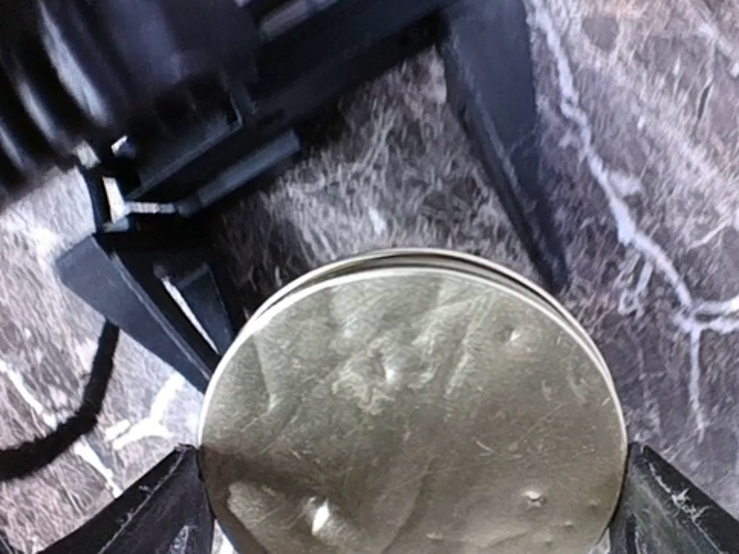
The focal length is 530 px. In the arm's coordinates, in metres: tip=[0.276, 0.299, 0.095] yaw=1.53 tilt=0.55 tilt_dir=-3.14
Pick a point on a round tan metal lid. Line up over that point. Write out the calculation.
Round tan metal lid: pixel (413, 418)
Where the gripper would land: (409, 479)
Error right in the picture ≈ 0.001 m
Error up in the picture ≈ 0.015 m
Picture right, in the arm's axes = (cos(yaw), sin(yaw)) = (cos(1.53), sin(1.53)) = (0.041, 0.999)
Picture up, in the arm's axes = (-sin(yaw), cos(yaw)) = (-0.999, 0.041)
Move = error right × picture right + error up × picture up = 0.001 × (0.041, 0.999) + 0.015 × (-0.999, 0.041) = (-0.015, 0.002) m
Target = tip + move = (0.276, 0.299) + (-0.015, 0.002) = (0.261, 0.301) m
Distance to move = √((-0.015)² + 0.002²) = 0.015 m
Lined up before moving (within 0.02 m)? 0.015 < 0.02, so yes
